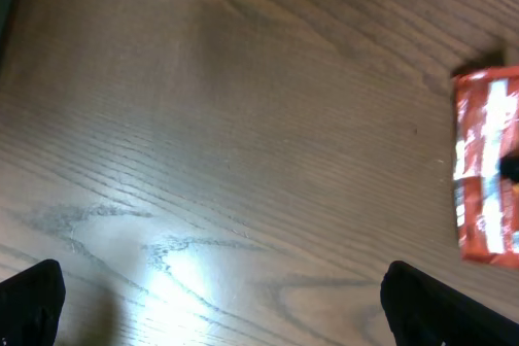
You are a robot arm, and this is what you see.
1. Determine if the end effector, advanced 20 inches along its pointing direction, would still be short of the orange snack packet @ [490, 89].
No.
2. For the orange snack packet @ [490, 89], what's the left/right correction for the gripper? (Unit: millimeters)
From here, 223 millimeters to the right.
